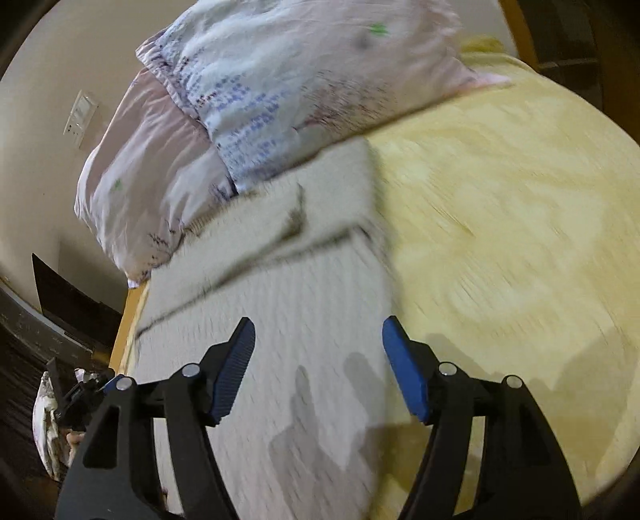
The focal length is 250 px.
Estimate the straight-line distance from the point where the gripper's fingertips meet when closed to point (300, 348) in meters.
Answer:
0.06

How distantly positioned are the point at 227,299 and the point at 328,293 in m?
0.14

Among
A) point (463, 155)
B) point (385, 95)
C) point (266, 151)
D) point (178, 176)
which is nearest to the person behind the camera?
point (463, 155)

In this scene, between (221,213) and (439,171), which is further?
(221,213)

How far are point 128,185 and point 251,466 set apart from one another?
491 mm

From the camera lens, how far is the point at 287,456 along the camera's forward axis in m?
0.13

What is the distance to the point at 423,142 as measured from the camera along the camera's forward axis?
23.2cm

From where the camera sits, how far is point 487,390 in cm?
6.3

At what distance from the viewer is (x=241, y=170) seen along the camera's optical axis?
1.143ft

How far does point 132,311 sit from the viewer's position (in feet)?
1.79

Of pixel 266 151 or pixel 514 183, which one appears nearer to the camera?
pixel 514 183

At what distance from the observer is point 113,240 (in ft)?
1.44

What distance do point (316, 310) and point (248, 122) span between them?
0.27m

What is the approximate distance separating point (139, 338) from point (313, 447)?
1.440 ft

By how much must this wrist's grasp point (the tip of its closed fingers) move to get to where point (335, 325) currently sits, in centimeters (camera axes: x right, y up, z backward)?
(1.1, -1.1, -4.6)

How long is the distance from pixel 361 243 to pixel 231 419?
19.3 cm

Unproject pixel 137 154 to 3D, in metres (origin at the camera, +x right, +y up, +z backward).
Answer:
(-0.331, 0.194, -0.324)

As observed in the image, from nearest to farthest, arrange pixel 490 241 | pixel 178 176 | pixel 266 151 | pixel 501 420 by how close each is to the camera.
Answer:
pixel 501 420
pixel 490 241
pixel 266 151
pixel 178 176

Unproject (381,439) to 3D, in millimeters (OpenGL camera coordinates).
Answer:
(36, -105, -113)

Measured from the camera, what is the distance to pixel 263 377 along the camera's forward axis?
0.602 feet

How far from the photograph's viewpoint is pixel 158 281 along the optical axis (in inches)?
18.08

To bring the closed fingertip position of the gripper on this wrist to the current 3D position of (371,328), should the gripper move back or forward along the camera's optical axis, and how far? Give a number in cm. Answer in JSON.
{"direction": "forward", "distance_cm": 3.0}

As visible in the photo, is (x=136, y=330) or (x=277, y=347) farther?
(x=136, y=330)

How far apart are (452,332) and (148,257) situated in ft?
2.00

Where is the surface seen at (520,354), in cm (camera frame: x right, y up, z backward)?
(11.5, -5.4, -9.7)

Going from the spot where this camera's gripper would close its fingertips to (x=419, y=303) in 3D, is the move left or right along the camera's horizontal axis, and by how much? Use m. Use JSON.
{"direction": "right", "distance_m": 0.065}

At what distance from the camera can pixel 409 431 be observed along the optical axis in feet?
0.36
